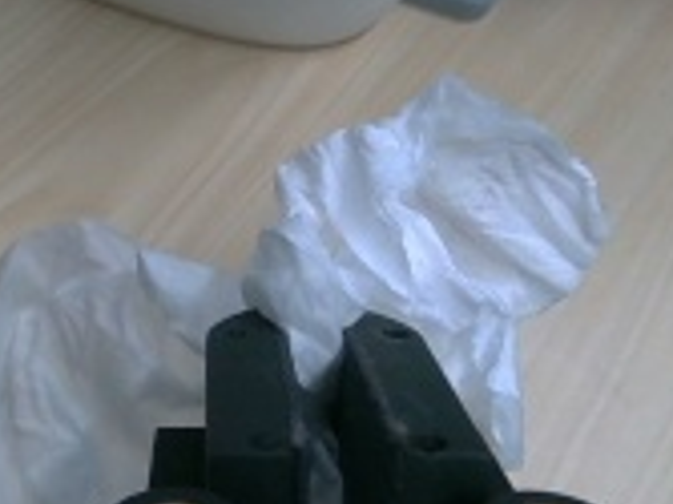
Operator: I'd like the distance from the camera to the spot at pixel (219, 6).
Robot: 28.6 centimeters
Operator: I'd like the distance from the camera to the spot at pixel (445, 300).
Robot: 13.2 centimeters
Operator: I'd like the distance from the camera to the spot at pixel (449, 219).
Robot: 14.1 centimeters
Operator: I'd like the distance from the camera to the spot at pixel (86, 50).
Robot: 28.8 centimeters
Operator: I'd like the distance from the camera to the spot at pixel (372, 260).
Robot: 12.7 centimeters
